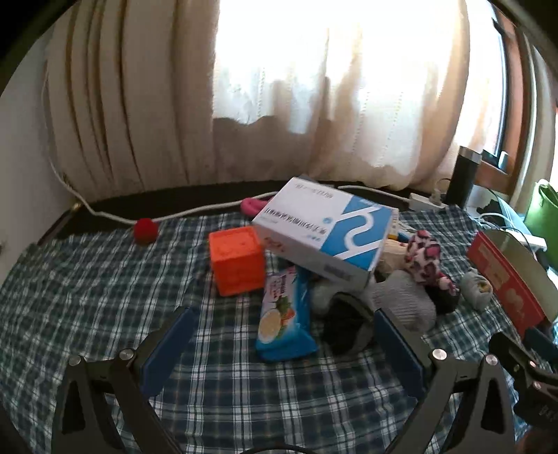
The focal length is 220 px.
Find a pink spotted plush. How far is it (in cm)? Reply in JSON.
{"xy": [425, 253], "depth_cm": 17.4}
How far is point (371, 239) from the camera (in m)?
0.16
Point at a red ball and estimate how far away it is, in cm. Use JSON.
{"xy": [145, 231], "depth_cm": 26.8}
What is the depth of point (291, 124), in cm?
39.5
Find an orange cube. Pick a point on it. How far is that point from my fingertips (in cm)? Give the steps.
Where the fingertips would meet: pixel (281, 301), depth ~ 13.1 cm
Orange cube: pixel (236, 260), depth ~ 19.6 cm
Forward = object depth - fingertip depth = 19.6 - 13.1 = 6.5 cm
Right of the fingertips ~ -4.1 cm
Down from the fingertips ~ -2.1 cm
Distance = sqrt(forward**2 + right**2 + down**2) = sqrt(6.5**2 + (-4.1)**2 + (-2.1)**2) = 8.0 cm
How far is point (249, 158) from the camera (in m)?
0.45
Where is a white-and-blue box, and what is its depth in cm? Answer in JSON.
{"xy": [324, 231], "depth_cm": 17.1}
